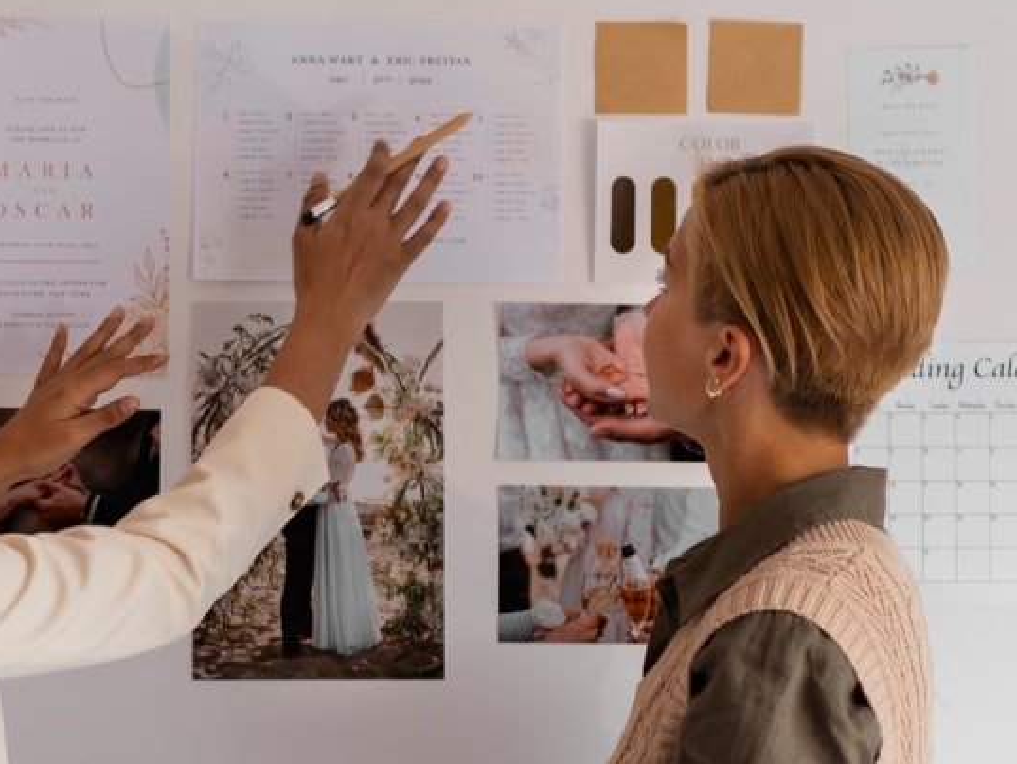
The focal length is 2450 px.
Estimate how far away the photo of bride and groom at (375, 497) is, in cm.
244.9
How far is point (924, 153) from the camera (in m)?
2.461
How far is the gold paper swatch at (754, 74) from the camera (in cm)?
246.7
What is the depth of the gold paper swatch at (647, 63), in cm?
246.5
